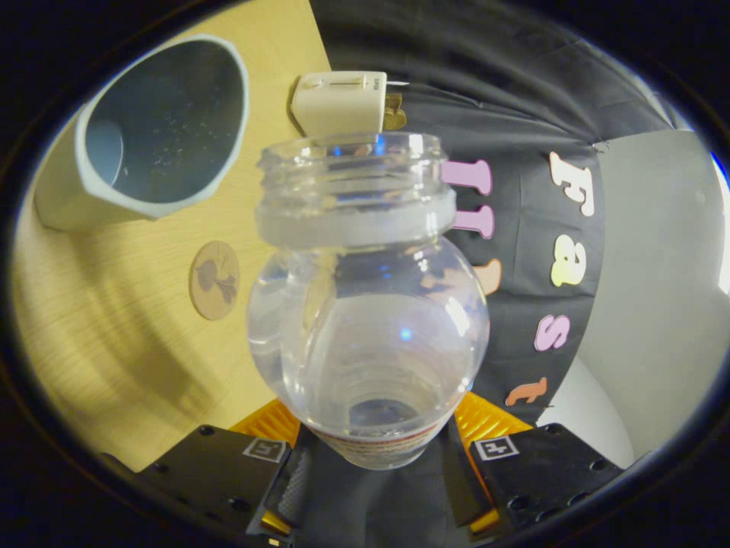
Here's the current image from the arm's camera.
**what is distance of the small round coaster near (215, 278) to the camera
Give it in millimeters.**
Around 226 mm.

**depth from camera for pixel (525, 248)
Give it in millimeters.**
Maybe 840 mm.

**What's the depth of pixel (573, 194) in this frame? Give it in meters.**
Its depth is about 0.820 m.

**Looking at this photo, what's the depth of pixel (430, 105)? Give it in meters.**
Roughly 0.748 m from the viewpoint.

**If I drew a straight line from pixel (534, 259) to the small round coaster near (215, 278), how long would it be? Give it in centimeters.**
Somewhere around 105.4 cm.

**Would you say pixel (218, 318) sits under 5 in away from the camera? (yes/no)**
No.

